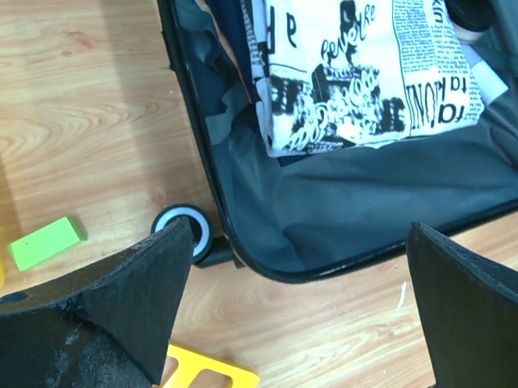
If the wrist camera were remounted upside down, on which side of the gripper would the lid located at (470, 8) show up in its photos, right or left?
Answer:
Left
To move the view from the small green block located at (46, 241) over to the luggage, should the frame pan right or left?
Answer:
Right
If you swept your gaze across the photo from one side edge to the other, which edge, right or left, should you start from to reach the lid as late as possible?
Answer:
Left
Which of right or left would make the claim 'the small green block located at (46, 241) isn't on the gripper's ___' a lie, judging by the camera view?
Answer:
Left
